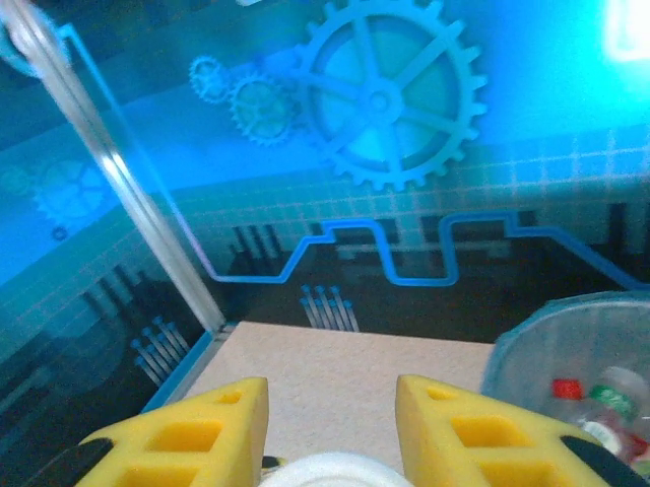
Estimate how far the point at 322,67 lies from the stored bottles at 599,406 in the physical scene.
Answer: 53.7 centimetres
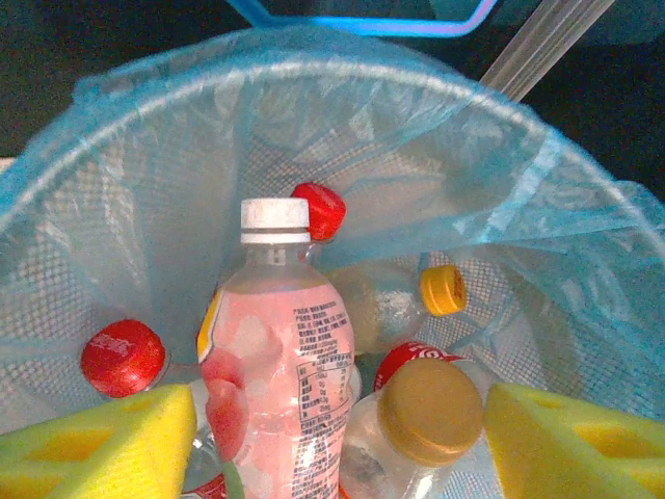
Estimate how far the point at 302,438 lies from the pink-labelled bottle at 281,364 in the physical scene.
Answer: 3.2 centimetres
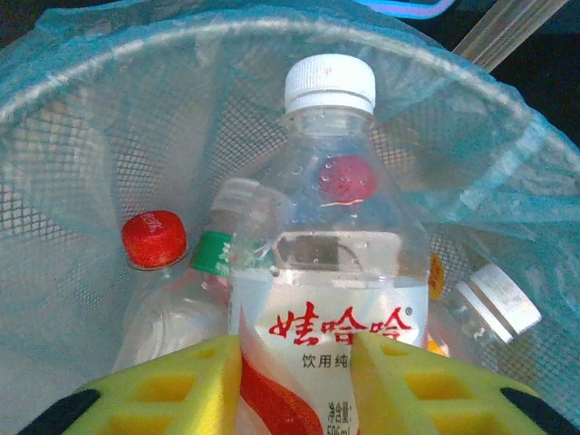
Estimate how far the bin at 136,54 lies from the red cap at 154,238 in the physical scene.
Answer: 9.0 centimetres
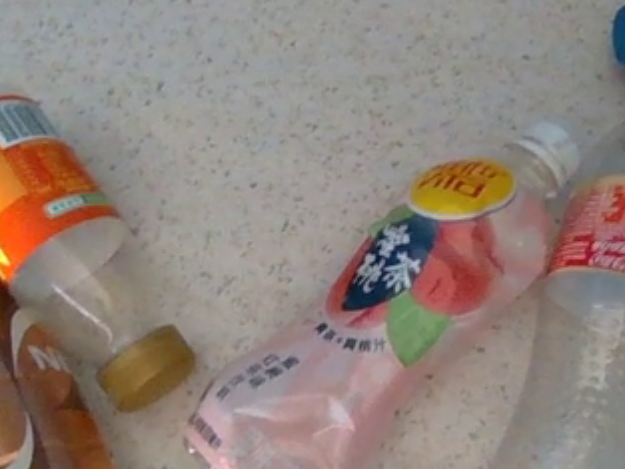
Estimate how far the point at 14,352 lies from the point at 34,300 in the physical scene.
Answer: 2.7 centimetres
